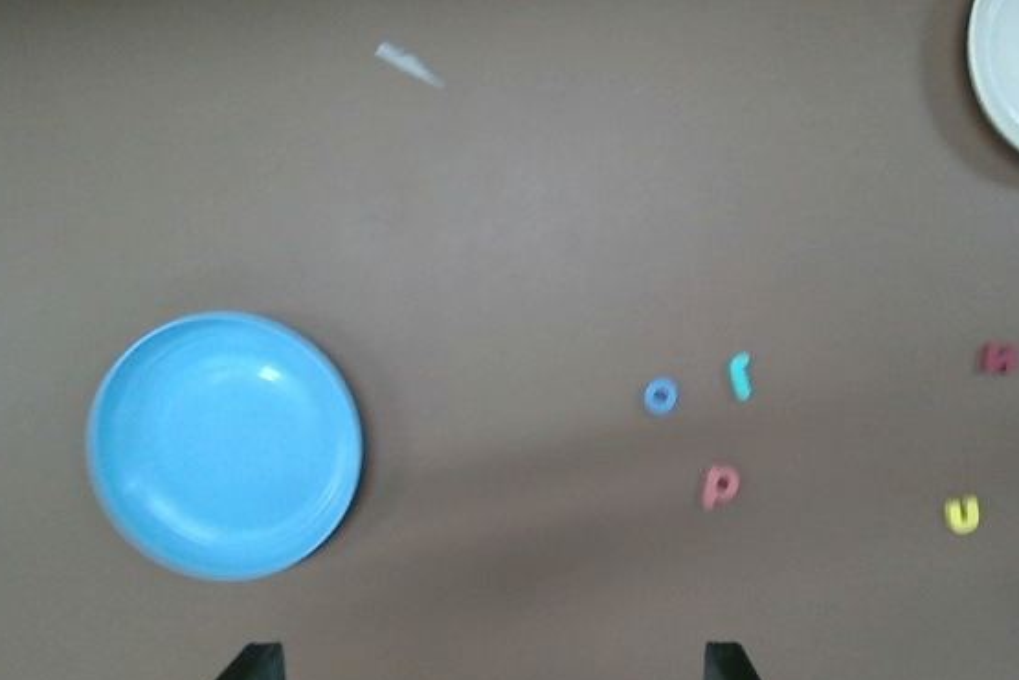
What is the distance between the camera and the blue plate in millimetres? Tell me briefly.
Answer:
539mm or so.
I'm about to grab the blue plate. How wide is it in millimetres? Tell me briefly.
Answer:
roughly 196mm
